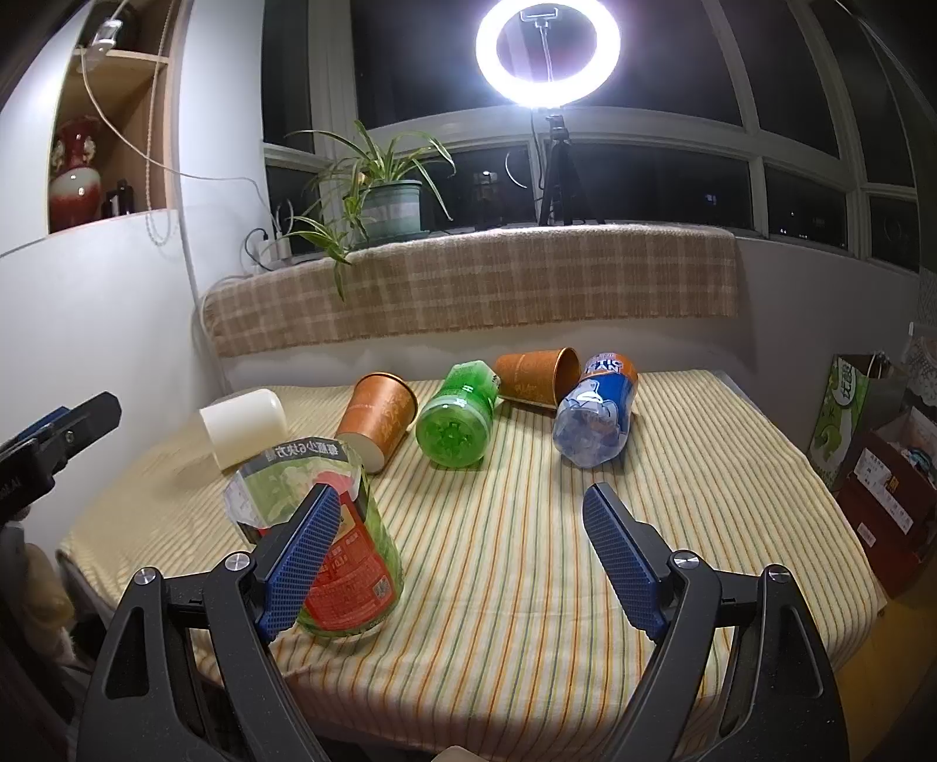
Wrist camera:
If the picture were rotated 90 degrees to the right, would the green bottle @ (454, 424) sit below or above the white cup @ (249, 424)?
[a] above [b] below

[b] below

Turning the picture 90 degrees clockwise into portrait, which half would hold the white cup @ (249, 424), the top or bottom?
[a] bottom [b] top

[b] top

